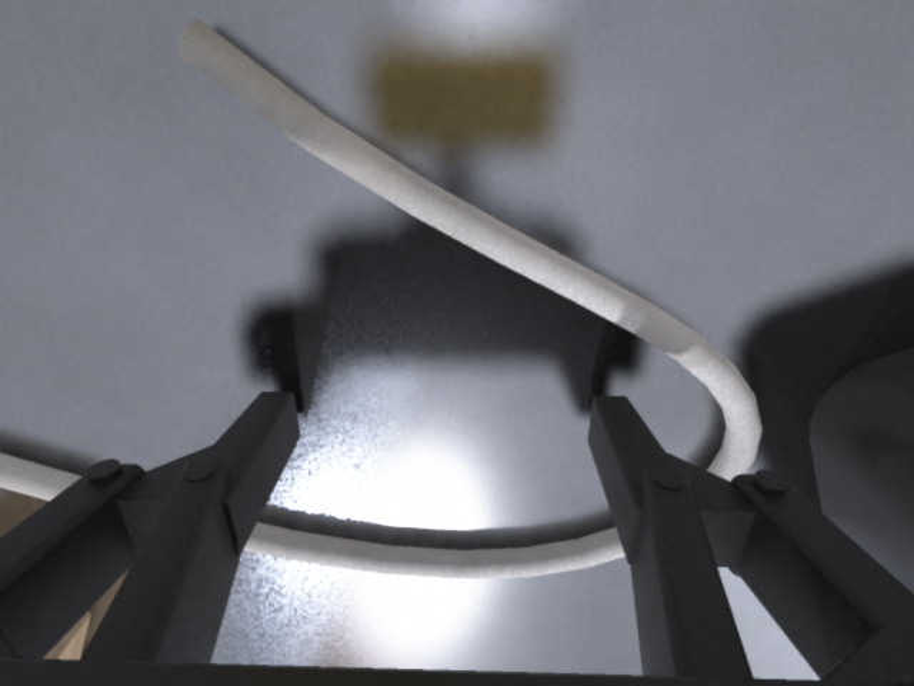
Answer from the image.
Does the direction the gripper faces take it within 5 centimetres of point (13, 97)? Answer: No
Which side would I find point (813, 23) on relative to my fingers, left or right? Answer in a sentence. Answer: Measured against the claw, point (813, 23) lies right.
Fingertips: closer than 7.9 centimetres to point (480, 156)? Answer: Yes
